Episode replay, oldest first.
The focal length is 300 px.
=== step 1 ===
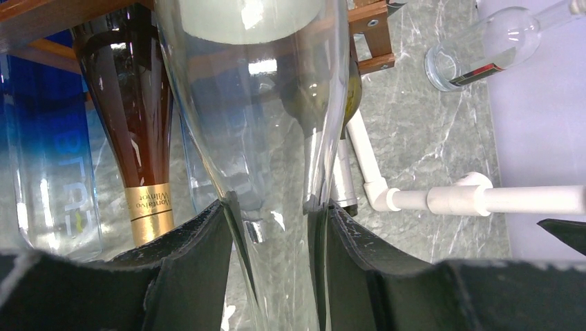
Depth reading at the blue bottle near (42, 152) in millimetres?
282
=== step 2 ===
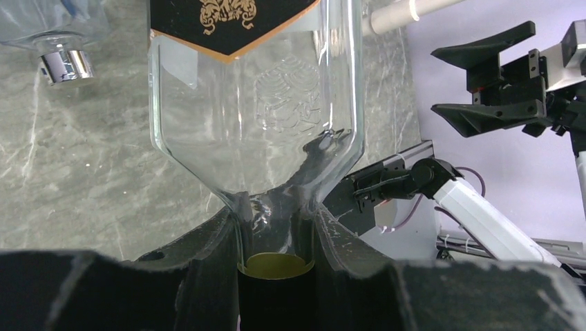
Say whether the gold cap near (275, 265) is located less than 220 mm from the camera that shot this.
yes
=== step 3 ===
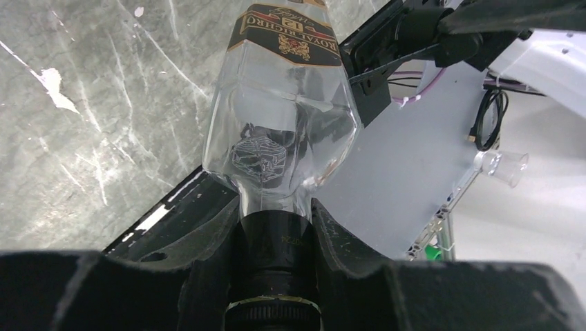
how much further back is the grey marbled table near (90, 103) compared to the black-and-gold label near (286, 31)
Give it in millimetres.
73
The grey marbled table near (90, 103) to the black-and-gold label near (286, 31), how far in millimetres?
170
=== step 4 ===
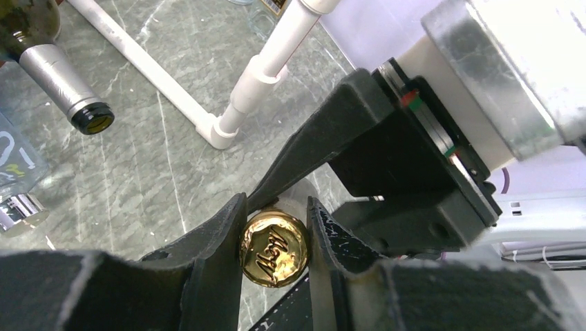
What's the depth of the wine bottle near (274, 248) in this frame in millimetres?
111
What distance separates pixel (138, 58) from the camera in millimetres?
400
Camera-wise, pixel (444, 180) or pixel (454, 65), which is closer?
pixel (454, 65)
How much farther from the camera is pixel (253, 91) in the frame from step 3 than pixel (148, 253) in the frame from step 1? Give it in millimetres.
44
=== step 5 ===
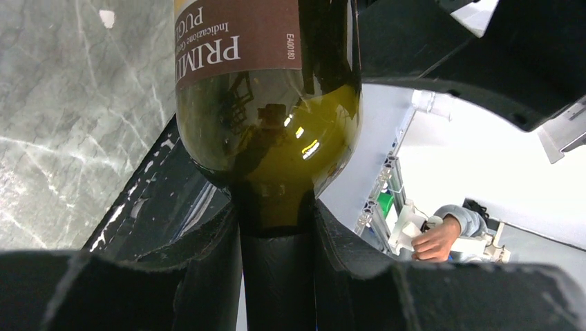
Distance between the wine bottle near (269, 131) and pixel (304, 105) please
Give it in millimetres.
14
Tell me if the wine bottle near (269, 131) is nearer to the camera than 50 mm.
no
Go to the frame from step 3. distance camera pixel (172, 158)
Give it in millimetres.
279
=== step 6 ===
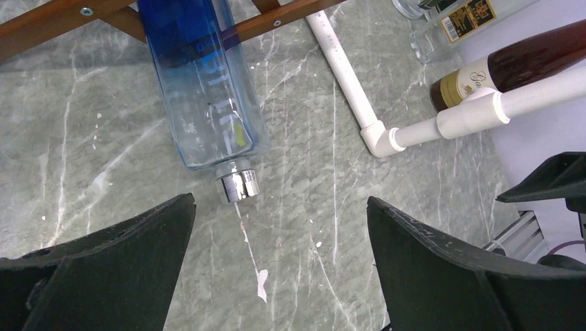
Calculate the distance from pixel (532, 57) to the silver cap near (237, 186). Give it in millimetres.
461
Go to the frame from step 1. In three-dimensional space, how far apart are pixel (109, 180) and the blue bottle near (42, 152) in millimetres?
63
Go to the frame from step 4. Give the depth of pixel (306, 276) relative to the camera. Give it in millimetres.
420
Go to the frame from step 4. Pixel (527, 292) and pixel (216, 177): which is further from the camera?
pixel (216, 177)
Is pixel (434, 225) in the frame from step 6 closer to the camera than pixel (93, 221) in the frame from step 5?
no
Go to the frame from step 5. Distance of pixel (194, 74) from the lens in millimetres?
98
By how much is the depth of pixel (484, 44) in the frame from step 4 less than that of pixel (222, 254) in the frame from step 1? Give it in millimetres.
49
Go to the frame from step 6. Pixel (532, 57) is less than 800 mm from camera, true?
yes
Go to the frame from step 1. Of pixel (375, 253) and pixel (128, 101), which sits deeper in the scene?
pixel (128, 101)
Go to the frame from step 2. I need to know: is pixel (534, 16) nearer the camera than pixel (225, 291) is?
no
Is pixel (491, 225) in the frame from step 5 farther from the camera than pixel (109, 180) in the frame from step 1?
yes
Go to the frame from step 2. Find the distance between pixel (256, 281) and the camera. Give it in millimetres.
105
